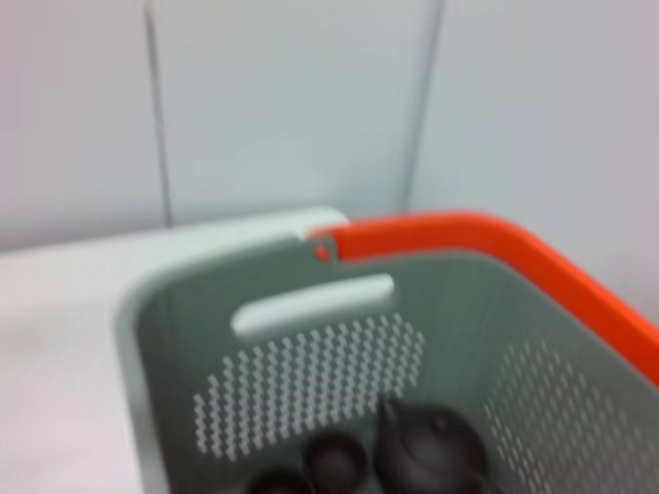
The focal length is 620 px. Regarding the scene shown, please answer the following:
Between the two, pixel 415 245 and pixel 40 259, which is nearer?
pixel 415 245

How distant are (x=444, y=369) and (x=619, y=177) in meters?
0.22

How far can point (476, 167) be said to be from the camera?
2.252ft

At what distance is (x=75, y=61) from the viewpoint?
22.87 inches

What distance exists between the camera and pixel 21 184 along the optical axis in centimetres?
62.9

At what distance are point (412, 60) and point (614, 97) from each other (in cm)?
27.1

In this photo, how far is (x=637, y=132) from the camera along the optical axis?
1.616 feet

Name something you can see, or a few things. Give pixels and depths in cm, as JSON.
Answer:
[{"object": "teapot", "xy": [426, 457], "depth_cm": 43.4}]

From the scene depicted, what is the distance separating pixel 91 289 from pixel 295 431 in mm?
260

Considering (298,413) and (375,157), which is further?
(375,157)

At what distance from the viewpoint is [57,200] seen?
653 mm

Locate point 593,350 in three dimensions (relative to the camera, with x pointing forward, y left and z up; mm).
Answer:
(373, -153, -59)

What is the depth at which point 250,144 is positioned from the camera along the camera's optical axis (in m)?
0.70

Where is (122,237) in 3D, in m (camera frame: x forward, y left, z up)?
(0.663, 0.226, 0.015)

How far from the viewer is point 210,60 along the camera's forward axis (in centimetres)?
63.1

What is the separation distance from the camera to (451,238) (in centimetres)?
41.8

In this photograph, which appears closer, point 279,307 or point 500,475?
point 500,475

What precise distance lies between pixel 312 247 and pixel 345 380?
0.429 ft
